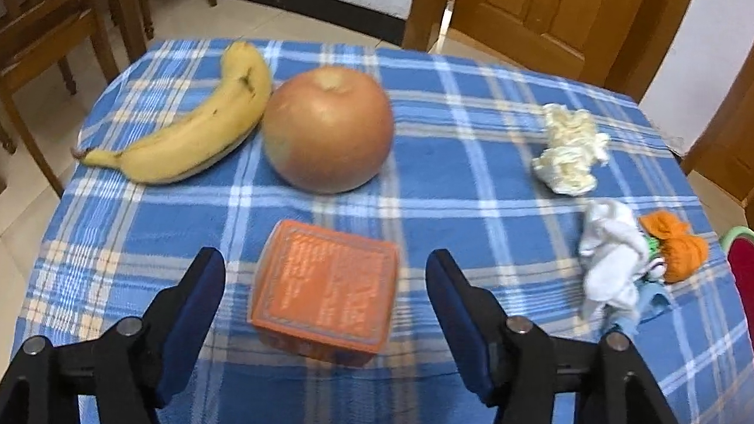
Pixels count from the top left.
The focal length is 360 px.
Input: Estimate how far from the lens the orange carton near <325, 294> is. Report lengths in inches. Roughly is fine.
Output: About 5 inches
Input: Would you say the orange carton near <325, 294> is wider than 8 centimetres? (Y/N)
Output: N
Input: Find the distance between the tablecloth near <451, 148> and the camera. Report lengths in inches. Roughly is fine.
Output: About 9 inches
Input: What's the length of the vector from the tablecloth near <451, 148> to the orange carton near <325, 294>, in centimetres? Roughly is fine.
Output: About 16 centimetres
